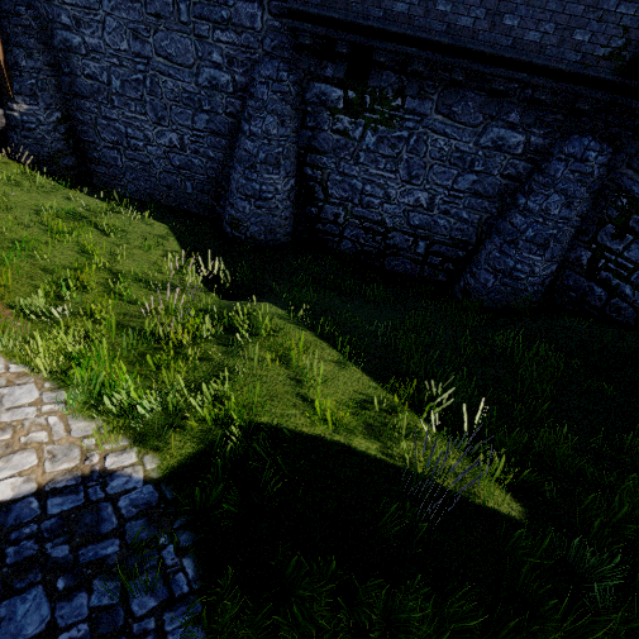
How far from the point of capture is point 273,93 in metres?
11.4

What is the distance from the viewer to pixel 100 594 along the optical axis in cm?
374

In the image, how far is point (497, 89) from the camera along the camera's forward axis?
1018 centimetres

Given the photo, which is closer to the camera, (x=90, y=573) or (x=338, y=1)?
(x=90, y=573)

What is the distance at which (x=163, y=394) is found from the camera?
18.4ft

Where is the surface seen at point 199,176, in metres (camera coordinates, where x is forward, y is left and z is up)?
(14.15, 4.21, 4.97)

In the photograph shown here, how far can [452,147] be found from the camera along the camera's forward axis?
11.5 meters

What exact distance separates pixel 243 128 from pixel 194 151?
8.43 feet

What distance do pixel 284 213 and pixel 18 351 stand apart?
879 cm

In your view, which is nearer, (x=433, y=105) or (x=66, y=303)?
(x=66, y=303)

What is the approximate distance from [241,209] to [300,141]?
276cm

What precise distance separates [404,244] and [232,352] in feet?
27.2

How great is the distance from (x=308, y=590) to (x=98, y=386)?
12.5ft

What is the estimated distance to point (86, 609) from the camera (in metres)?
3.63

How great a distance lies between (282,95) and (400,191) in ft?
14.3

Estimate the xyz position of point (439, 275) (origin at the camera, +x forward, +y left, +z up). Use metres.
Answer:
(13.82, -4.03, 1.47)

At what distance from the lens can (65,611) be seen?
3579 millimetres

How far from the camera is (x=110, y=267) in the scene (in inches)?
373

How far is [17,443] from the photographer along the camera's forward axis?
4725mm

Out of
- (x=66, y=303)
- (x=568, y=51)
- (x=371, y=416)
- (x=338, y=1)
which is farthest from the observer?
(x=338, y=1)

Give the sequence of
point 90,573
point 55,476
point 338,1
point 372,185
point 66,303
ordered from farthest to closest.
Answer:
point 372,185, point 338,1, point 66,303, point 55,476, point 90,573

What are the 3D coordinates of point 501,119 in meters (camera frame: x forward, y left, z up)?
(10.82, -4.71, 5.17)

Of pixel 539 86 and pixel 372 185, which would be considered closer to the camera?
pixel 539 86
